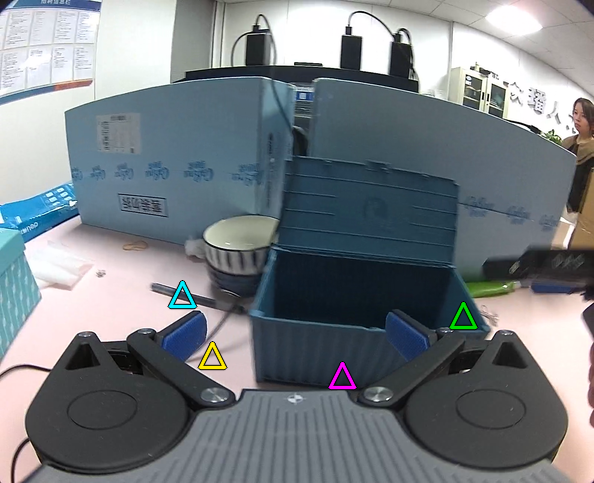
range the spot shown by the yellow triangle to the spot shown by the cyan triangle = 4 inches
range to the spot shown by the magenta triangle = 10 inches
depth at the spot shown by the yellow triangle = 11 inches
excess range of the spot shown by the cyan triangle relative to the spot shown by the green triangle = 4 inches
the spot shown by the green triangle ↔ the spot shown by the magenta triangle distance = 6 inches
